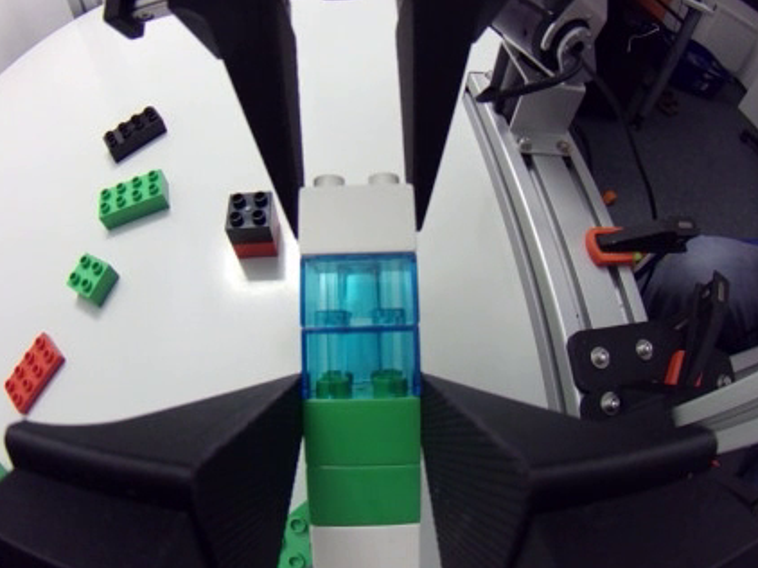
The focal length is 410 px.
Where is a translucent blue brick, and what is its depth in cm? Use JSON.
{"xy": [360, 288], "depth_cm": 10.9}
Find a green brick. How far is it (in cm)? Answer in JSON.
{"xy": [363, 432], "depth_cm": 10.2}
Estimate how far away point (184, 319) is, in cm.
27.3
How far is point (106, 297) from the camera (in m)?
0.28
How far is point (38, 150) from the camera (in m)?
0.37
